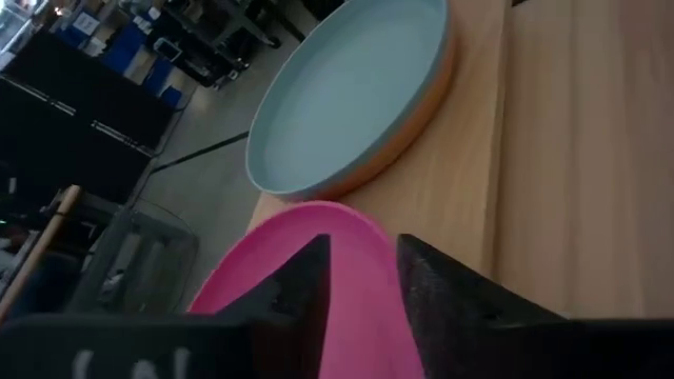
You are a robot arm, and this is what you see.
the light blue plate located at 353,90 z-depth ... 0.265 m
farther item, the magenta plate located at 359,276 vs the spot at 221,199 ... The spot at 221,199
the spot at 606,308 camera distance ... 0.138 m
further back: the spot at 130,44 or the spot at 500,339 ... The spot at 130,44
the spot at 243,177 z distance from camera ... 2.466 m
